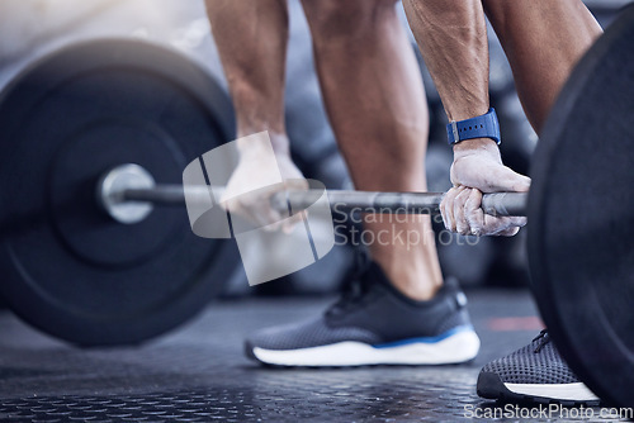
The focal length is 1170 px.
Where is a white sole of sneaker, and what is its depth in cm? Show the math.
Pixel: (377, 355)
Opposite edges: (258, 357), (478, 347)
Size in pixels = √((478 − 258)² + (357 − 347)²) = 220 px
Physical size ≈ 33.1 cm
Distance = focal length × physical size / size in pixels = 1170 × 33.1 / 220 = 176.0 cm
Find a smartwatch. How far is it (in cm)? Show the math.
Pixel: (474, 128)
Opposite edges: (446, 133), (498, 123)
Size in pixels = √((498 − 446)² + (133 − 123)²) = 53 px
Physical size ≈ 6.3 cm
Distance = focal length × physical size / size in pixels = 1170 × 6.3 / 53 = 139.1 cm
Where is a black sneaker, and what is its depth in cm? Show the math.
Pixel: (375, 331)
Opposite edges: (246, 343), (467, 321)
Size in pixels = √((467 − 246)² + (343 − 321)²) = 222 px
Physical size ≈ 33.4 cm
Distance = focal length × physical size / size in pixels = 1170 × 33.4 / 222 = 176.0 cm
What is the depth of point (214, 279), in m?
2.031
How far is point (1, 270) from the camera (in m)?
1.940
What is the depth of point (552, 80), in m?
1.471
